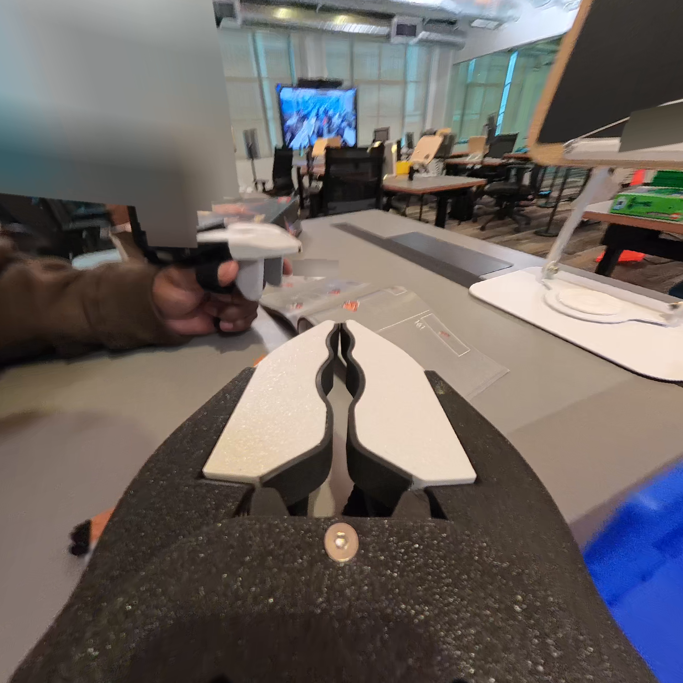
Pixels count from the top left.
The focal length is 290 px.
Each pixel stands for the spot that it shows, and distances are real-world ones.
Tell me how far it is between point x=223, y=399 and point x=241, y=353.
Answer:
~0.236m.
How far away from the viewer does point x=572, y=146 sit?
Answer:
~0.333m.
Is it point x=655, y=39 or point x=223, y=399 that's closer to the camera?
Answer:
Point x=223, y=399.
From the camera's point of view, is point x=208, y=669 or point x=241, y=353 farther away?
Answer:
Point x=241, y=353.
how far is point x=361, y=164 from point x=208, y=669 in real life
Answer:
~2.476m.
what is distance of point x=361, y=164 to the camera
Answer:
~2.108m.
